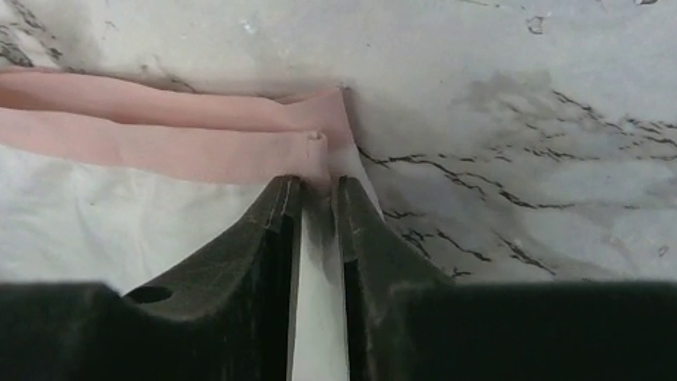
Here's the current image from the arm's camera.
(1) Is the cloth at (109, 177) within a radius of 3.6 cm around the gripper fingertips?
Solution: no
